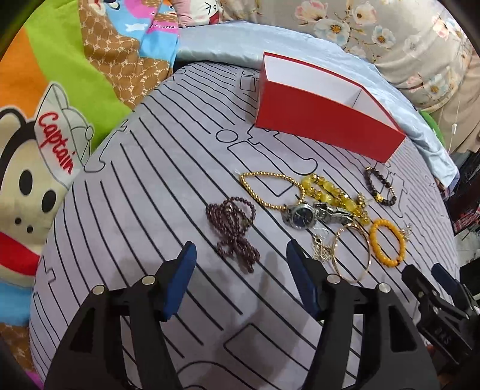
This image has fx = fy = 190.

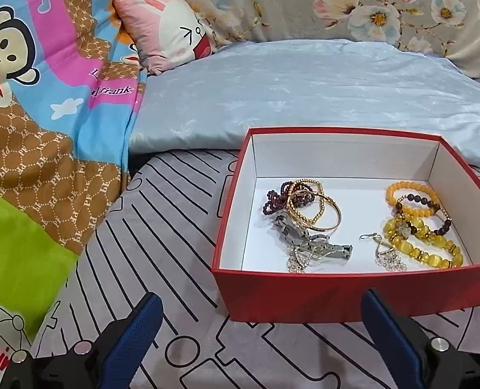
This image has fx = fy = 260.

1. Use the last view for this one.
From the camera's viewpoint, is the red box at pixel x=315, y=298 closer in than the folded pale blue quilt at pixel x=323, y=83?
Yes.
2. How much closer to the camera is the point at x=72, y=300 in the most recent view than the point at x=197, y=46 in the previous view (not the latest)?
132 mm.
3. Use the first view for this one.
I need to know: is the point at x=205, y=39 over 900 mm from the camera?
No.
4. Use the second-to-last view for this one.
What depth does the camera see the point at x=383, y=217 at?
177 mm.
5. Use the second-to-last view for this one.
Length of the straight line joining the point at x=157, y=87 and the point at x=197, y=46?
182 mm.
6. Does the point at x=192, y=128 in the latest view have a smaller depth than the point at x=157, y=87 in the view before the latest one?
No.
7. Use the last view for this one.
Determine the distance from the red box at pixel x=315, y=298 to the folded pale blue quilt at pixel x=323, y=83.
465 mm.
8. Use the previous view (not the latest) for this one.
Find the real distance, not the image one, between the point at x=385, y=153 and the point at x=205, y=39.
528 mm.
